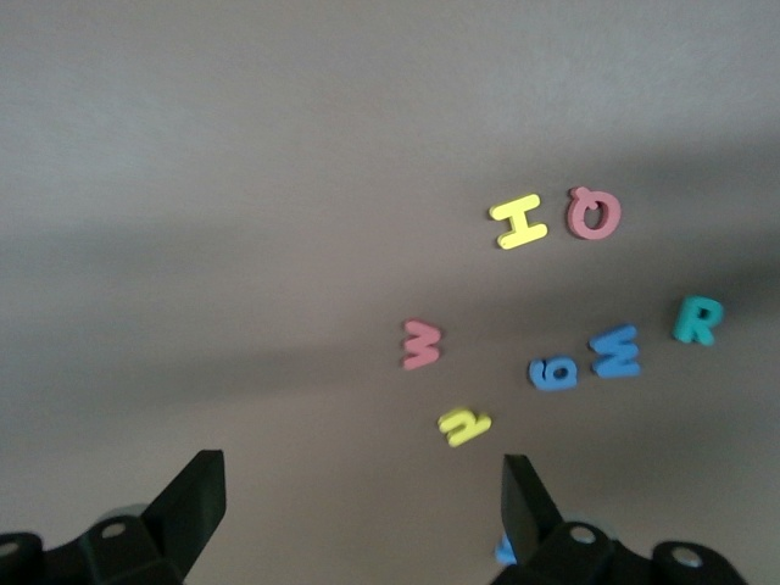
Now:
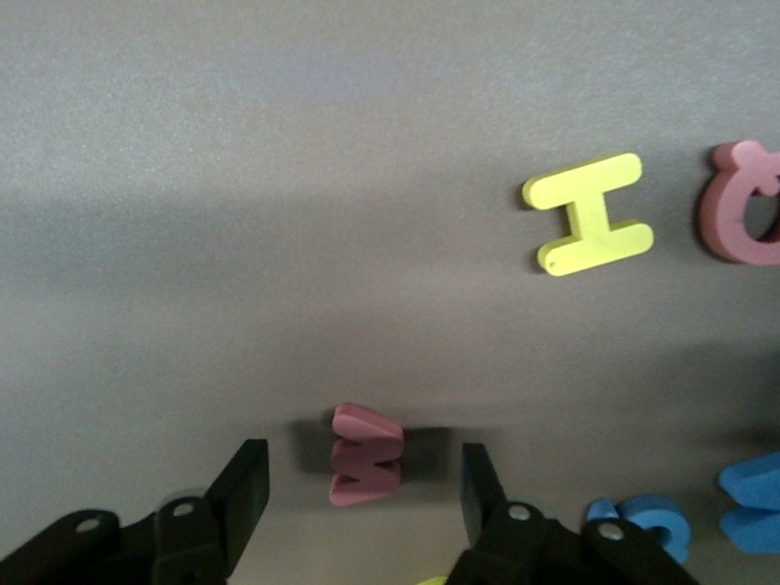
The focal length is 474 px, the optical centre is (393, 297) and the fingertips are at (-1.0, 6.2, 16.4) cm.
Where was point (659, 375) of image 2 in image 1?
[557, 293]
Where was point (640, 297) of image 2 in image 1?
[544, 257]
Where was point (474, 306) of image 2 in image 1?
[470, 265]
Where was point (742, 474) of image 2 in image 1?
[598, 338]
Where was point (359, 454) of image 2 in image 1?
[418, 342]
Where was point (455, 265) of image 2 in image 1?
[460, 246]
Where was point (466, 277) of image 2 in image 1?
[465, 252]
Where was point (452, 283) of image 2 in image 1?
[459, 255]
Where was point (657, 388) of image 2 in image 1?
[556, 300]
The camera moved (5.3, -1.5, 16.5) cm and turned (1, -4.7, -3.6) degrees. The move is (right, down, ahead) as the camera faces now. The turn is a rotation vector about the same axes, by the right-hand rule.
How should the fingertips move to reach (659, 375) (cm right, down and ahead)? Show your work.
Match in image 1: (557, 293)
Lens distortion: small
With the camera's turn undone = (557, 293) rotated by (-1, 4.7, 3.6) degrees = (602, 313)
Shift in y = 313 - 375 = -62 px
Pixels from centre = 313 - 297 = 16 px
Depth = (focal length * move down - pixels from centre * move ahead) / shift = (474 * (-1.5) - 16 * 16.5) / (-62) = (-711 - 264) / (-62) = -975 / (-62) = 15.7 cm
Right of the camera = (x - centre x) * depth / focal length = (659 - 393) * 15.7 / 474 = 8.8 cm
Down from the camera = (y - centre y) * depth / focal length = (375 - 297) * 15.7 / 474 = 2.6 cm
Offset = (right, down, depth) - fingertips = (8.8, 2.6, 15.7) - (-1.0, 6.2, 16.4) = (9.8, -3.6, -0.7) cm
If I closed now, would that point be between the fingertips? no
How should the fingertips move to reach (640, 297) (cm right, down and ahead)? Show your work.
Match in image 1: (544, 257)
Lens distortion: small
With the camera's turn undone = (544, 257) rotated by (-1, 4.7, 3.6) degrees = (590, 275)
Shift in x = 590 - 640 = -50 px
Pixels from centre = 590 - 393 = 197 px
Depth = (focal length * move right - pixels from centre * move ahead) / shift = (474 * 5.3 - 197 * 16.5) / (-50) = (2512.2 - 3250.5) / (-50) = -738.3 / (-50) = 14.8 cm
Right of the camera = (x - centre x) * depth / focal length = (640 - 393) * 14.8 / 474 = 7.7 cm
Down from the camera = (y - centre y) * depth / focal length = (297 - 297) * 14.8 / 474 = 0.0 cm
Offset = (right, down, depth) - fingertips = (7.7, 0.0, 14.8) - (-1.0, 6.2, 16.4) = (8.7, -6.2, -1.6) cm
If I closed now, would that point be between the fingertips? no
